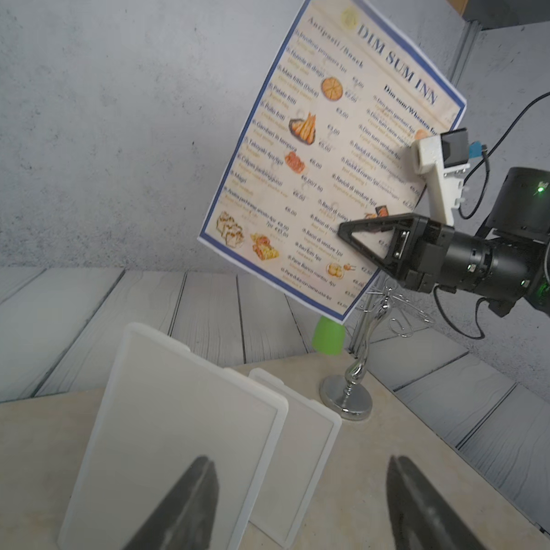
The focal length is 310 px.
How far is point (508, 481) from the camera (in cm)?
73.7
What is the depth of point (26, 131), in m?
0.44
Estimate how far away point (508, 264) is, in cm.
30.9
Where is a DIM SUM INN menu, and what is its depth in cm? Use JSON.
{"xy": [354, 96], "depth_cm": 29.9}
